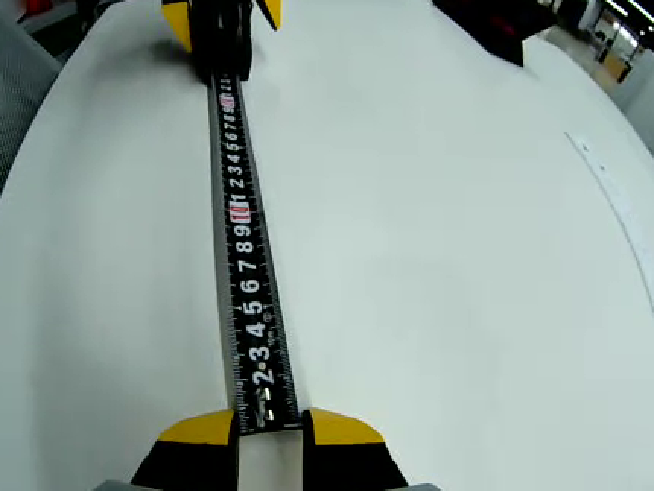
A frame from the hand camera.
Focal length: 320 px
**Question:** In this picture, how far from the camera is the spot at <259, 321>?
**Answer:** approx. 5.3 inches

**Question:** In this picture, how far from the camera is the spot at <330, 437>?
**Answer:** approx. 3.2 inches

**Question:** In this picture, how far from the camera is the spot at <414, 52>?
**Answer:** approx. 11.8 inches

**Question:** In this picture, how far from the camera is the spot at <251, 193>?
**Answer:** approx. 6.6 inches

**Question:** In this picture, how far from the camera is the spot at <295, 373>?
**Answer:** approx. 5.2 inches

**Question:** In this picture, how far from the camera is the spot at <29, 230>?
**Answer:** approx. 5.4 inches

